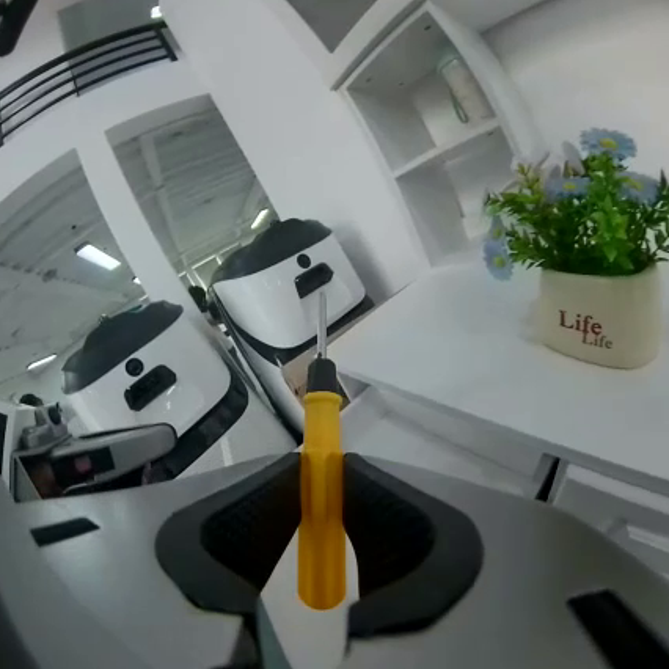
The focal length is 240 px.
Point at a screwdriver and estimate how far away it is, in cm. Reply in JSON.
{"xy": [321, 481], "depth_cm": 9.8}
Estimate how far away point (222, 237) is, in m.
3.703
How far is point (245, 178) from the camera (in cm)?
315.2
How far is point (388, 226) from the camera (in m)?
0.856
